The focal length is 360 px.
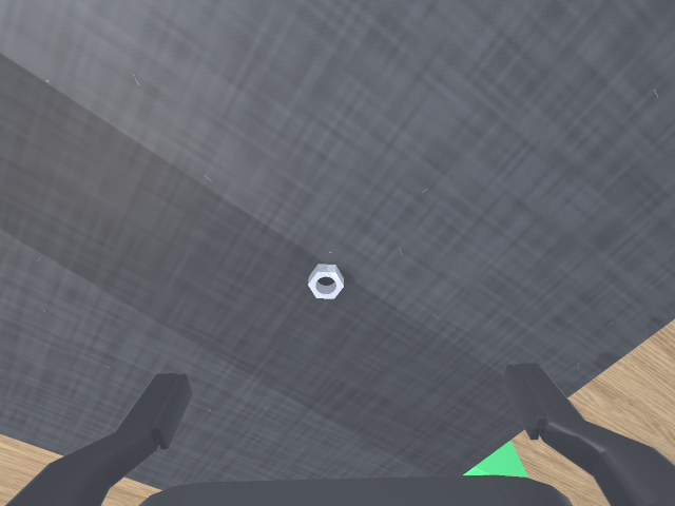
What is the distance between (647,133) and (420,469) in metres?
0.302

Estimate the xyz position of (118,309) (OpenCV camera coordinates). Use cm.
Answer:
(-14.6, 3.8, 24.3)

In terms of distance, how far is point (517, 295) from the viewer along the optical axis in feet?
0.789

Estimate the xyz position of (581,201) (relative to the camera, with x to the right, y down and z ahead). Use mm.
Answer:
(142, -30, 211)

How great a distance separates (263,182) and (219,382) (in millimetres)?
160

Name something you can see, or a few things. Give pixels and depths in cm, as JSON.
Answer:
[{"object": "nut", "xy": [326, 289], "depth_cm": 23.2}]

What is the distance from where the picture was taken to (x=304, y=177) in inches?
8.01

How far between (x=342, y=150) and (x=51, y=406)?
0.299 m

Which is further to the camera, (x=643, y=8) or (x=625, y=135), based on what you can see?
(x=625, y=135)

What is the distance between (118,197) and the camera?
0.682 feet

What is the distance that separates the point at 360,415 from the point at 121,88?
271mm

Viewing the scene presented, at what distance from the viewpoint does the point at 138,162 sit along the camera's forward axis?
0.199m

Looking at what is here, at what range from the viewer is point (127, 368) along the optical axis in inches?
10.49

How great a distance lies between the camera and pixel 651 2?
16.8cm

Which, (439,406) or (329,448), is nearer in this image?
(439,406)

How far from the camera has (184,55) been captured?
0.577 feet

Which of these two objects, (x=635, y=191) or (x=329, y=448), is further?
(x=329, y=448)

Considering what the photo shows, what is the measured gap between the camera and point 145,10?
0.549ft
